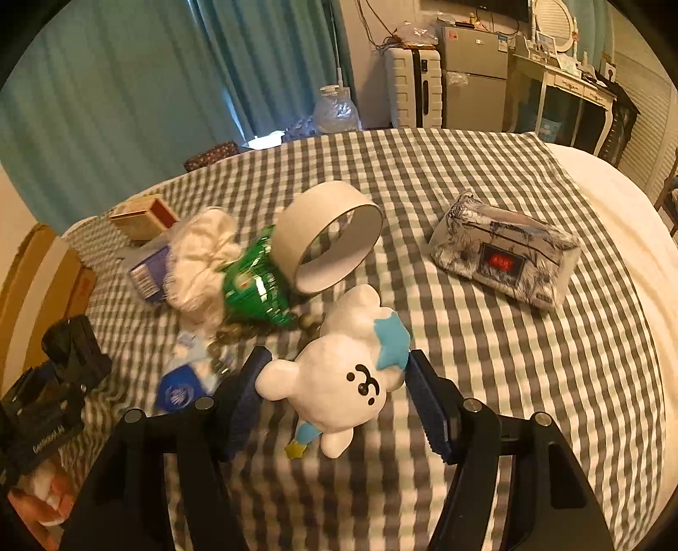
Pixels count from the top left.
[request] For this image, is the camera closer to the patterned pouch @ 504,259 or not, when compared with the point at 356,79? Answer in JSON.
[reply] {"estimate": true}
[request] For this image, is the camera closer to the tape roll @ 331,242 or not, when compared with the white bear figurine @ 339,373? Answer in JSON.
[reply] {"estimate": false}
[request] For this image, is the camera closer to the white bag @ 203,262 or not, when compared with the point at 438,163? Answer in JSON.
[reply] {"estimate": true}
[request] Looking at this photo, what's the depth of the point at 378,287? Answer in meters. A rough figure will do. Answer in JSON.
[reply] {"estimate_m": 0.18}
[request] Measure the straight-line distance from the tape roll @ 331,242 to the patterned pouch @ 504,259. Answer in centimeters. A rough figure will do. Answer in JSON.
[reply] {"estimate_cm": 14}
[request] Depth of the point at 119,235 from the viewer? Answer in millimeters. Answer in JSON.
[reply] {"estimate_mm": 312}
